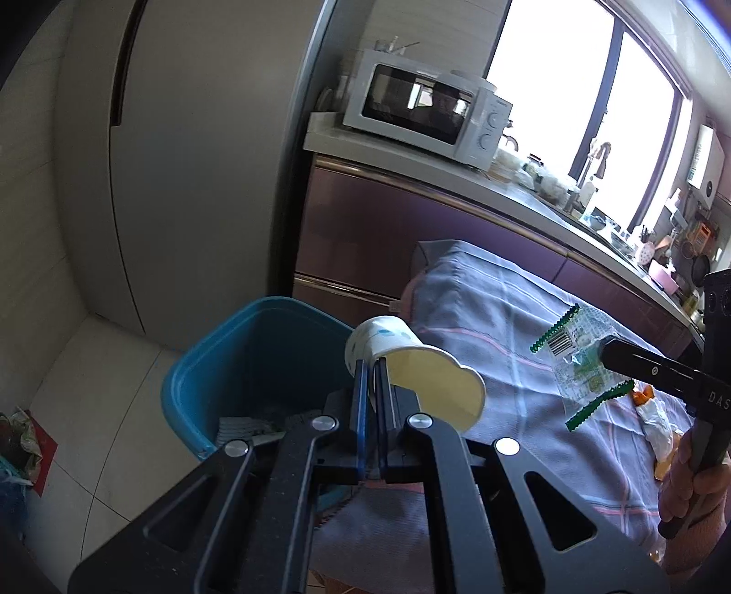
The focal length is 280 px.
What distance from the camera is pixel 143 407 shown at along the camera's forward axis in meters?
0.661

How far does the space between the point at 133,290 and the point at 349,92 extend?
3.016ft

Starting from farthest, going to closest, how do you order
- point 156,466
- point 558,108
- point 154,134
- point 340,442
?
point 558,108
point 156,466
point 154,134
point 340,442

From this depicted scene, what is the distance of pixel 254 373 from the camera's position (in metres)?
0.335

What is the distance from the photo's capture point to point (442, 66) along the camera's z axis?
2.631 feet

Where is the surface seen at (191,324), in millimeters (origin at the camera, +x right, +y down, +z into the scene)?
(-561, 91, 761)

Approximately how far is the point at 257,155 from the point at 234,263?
0.270m

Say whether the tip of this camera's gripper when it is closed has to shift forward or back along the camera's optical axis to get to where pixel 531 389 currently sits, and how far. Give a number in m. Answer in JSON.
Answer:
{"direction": "forward", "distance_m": 0.098}

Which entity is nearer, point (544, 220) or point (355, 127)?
point (544, 220)

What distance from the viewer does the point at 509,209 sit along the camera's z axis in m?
0.596

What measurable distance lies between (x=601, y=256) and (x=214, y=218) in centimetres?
107.0

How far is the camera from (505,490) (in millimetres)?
50

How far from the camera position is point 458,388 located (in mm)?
129

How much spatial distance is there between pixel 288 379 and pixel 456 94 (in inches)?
30.84

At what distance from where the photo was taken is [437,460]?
61 millimetres

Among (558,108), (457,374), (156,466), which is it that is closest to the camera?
(457,374)

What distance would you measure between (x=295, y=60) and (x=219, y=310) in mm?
650

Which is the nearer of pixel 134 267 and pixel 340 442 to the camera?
pixel 340 442

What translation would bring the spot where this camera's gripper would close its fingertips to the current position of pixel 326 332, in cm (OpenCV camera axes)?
(-4.7, 0.7, 18.5)

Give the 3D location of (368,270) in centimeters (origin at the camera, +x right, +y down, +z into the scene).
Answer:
(-0.2, -6.4, 72.4)

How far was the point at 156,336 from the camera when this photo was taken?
2.687ft

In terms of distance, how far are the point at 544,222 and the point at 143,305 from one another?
1.242 metres

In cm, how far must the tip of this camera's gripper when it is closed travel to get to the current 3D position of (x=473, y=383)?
5.4

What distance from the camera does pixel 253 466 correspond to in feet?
0.209

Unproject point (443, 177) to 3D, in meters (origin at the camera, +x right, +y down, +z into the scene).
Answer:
(0.165, -0.259, 0.568)

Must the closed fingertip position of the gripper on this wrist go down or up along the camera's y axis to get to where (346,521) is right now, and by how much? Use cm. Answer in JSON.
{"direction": "down", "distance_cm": 11.0}

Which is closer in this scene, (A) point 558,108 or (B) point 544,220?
(B) point 544,220
